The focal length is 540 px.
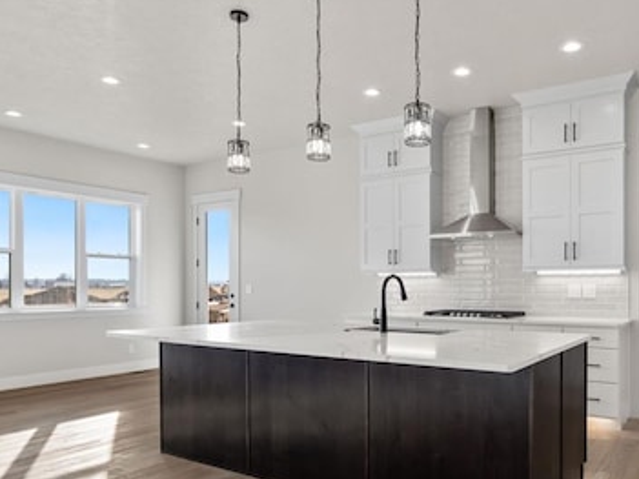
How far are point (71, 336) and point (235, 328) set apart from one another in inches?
163

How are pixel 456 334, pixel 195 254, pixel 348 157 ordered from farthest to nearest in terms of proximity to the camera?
pixel 195 254 > pixel 348 157 > pixel 456 334

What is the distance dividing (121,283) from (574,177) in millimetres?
6029

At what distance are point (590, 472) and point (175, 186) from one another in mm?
6929

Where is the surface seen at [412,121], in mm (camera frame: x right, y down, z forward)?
(507, -621, 2889)

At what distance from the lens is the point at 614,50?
3878 mm

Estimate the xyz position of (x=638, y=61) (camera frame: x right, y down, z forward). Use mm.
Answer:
(2490, -1396, 4017)

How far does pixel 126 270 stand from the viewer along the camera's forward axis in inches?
313

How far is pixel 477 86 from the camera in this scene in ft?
15.8

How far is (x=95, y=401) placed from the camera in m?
5.76

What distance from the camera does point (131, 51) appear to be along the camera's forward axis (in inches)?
177

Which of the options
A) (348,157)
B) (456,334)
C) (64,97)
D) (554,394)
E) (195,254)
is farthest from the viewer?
(195,254)

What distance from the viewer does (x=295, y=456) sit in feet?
10.1

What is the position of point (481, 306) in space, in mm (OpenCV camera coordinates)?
(1704, 704, 5426)

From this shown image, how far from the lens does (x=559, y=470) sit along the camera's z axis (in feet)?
8.24

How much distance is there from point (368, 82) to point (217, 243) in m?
4.12

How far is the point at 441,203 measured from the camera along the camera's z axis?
5746mm

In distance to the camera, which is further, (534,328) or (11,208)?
(11,208)

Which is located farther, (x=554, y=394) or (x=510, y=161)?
(x=510, y=161)

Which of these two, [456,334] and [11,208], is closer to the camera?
[456,334]

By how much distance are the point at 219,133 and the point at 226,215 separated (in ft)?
5.21

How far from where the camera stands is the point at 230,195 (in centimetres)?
793

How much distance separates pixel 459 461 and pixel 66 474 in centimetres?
252
